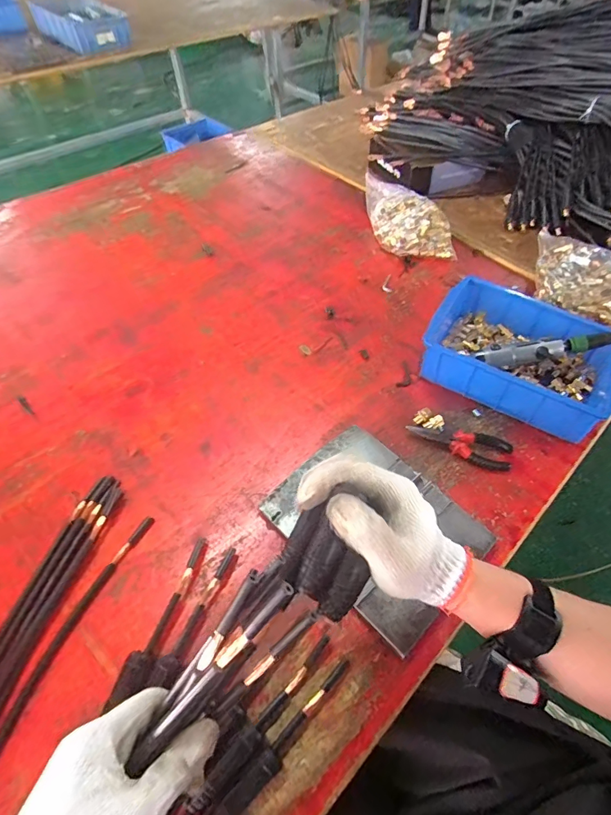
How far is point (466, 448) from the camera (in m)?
0.633
